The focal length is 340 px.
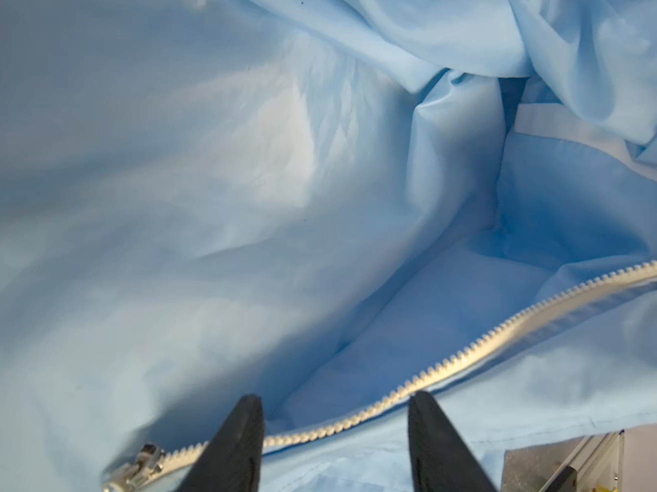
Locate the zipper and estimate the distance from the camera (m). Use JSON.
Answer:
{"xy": [492, 337], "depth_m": 0.147}

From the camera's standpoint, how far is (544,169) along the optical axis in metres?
0.211

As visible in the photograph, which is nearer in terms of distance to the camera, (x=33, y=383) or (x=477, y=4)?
(x=33, y=383)

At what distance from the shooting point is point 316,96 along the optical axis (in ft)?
0.562

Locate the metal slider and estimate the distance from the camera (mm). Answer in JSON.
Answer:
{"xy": [136, 470], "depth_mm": 150}

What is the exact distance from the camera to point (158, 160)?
141 millimetres

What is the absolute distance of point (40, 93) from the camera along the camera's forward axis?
12.2 cm

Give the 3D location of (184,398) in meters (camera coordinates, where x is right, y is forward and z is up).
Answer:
(-0.067, 0.162, -0.066)

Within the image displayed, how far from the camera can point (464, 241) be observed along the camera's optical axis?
23.4cm

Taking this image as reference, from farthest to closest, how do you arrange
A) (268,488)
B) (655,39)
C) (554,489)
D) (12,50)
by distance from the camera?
1. (554,489)
2. (655,39)
3. (12,50)
4. (268,488)

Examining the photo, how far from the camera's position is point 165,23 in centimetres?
13.9

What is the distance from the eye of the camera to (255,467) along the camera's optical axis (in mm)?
75

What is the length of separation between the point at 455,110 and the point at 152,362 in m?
0.208

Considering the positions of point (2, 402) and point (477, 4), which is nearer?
point (2, 402)

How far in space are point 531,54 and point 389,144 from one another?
0.091 metres

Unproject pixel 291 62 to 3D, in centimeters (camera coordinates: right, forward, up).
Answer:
(-1.8, 16.0, 8.5)

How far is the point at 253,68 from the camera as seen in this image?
15.2cm

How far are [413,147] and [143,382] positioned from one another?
0.180 metres

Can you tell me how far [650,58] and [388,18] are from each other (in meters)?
0.131
